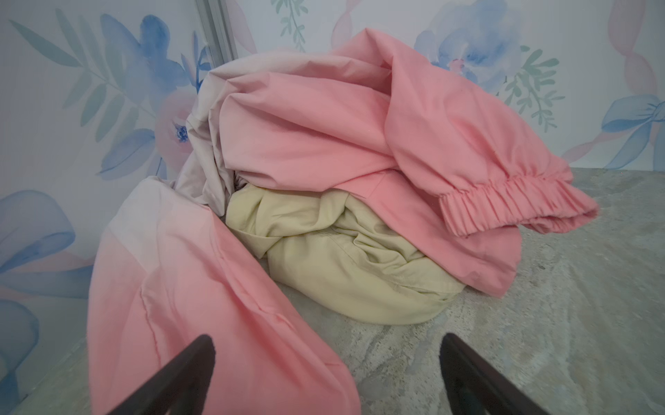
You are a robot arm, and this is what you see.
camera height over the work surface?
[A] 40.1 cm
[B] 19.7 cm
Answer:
[B] 19.7 cm
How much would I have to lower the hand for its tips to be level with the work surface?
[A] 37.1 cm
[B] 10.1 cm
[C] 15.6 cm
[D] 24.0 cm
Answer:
[B] 10.1 cm
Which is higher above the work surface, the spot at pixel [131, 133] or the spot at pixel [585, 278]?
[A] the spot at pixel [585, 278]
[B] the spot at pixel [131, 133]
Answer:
[B] the spot at pixel [131, 133]
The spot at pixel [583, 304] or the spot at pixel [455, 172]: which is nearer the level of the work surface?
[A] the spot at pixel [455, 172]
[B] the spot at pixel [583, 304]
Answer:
[B] the spot at pixel [583, 304]
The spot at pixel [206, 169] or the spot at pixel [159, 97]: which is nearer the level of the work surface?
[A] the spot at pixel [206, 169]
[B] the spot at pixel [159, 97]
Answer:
[A] the spot at pixel [206, 169]
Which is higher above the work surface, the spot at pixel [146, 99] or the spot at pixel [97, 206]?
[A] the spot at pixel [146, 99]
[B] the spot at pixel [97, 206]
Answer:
[A] the spot at pixel [146, 99]
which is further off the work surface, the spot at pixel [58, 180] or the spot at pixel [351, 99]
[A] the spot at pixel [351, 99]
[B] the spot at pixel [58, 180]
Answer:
[A] the spot at pixel [351, 99]
